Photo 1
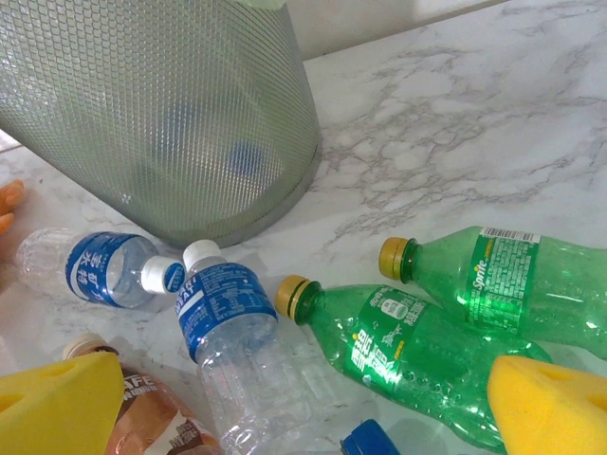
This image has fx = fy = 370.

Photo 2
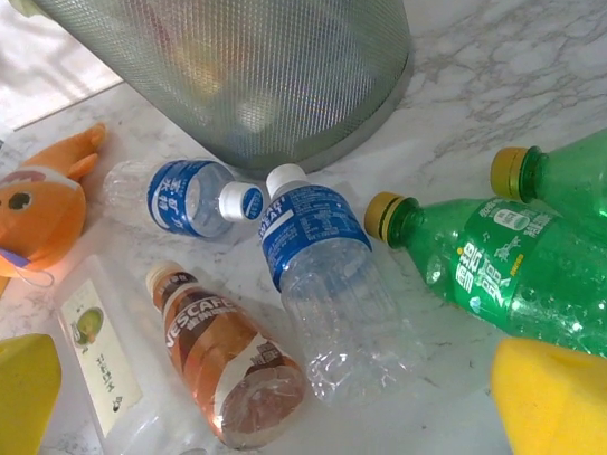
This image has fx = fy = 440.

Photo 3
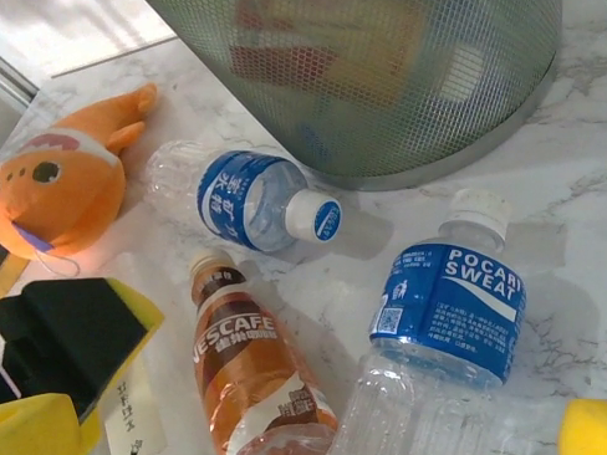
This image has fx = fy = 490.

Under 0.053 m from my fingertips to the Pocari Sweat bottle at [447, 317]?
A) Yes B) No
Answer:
B)
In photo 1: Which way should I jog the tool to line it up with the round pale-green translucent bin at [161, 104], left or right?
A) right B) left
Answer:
B)
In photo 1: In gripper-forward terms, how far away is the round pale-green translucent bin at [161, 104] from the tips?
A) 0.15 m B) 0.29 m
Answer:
A)
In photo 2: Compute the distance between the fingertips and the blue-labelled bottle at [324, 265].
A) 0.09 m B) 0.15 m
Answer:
B)
